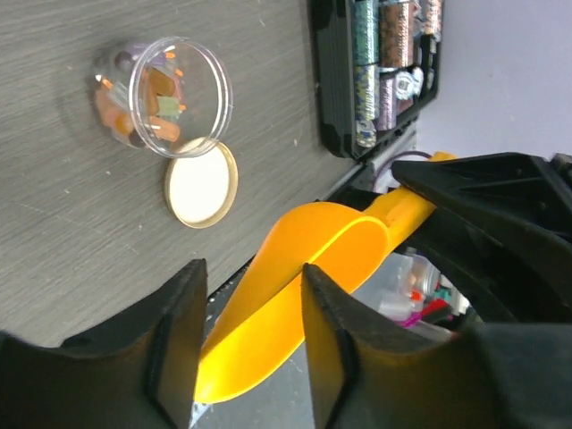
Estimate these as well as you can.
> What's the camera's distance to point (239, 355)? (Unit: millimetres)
approximately 164 millimeters
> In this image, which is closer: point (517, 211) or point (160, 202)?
point (517, 211)
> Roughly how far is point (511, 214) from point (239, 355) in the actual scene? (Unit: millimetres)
approximately 158 millimeters
